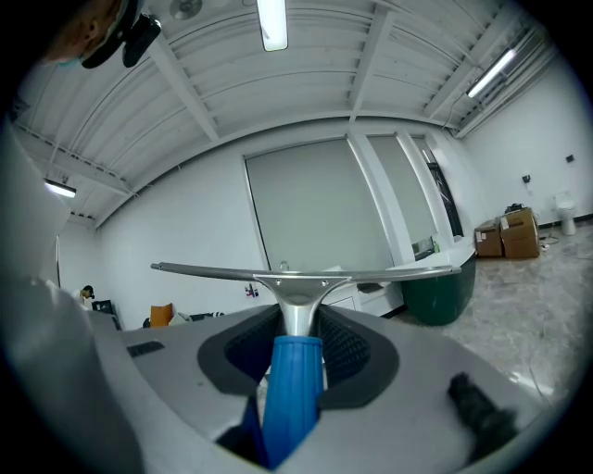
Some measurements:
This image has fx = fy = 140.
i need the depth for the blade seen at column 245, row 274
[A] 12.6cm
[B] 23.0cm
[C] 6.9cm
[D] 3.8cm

A

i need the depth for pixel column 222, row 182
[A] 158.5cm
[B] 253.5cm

A

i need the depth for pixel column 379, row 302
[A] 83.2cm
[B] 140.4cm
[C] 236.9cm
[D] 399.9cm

B

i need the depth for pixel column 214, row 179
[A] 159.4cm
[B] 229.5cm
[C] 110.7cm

A

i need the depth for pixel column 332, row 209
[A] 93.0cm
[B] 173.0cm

B

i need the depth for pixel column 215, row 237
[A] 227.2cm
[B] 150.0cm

B

